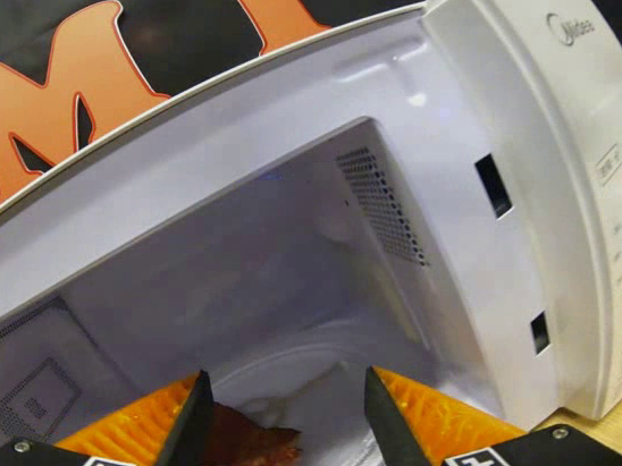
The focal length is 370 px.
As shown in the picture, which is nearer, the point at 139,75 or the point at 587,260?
the point at 587,260

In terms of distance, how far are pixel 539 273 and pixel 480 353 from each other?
0.04 metres

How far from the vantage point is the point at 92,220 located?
0.283ft

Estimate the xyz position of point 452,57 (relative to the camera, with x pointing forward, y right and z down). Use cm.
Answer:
(9.3, 4.5, -6.0)

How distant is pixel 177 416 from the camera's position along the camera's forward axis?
10.3cm

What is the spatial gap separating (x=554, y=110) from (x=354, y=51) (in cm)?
6.1

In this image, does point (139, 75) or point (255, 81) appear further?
point (139, 75)

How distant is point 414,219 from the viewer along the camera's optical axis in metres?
0.12

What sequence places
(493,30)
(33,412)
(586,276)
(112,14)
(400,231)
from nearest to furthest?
(493,30) < (586,276) < (400,231) < (33,412) < (112,14)

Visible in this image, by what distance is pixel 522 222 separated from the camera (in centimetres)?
11.1

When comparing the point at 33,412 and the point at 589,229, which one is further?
the point at 33,412

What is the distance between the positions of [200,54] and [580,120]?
1.671 ft

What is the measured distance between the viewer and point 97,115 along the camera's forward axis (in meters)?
0.42

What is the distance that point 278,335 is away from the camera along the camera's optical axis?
0.33m

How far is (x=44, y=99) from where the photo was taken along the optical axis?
0.39 meters

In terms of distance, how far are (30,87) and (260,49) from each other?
1.203 ft

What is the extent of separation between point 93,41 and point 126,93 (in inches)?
5.00

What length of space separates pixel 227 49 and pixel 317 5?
0.18 m

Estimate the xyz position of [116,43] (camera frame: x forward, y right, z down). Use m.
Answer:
(0.410, -0.284, -0.318)

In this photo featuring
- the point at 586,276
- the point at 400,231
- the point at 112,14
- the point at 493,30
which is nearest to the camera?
the point at 493,30

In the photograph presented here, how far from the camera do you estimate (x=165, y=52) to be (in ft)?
1.42

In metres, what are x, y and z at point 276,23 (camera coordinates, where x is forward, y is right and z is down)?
(0.471, -0.047, -0.367)

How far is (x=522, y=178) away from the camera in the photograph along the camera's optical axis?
0.332 feet
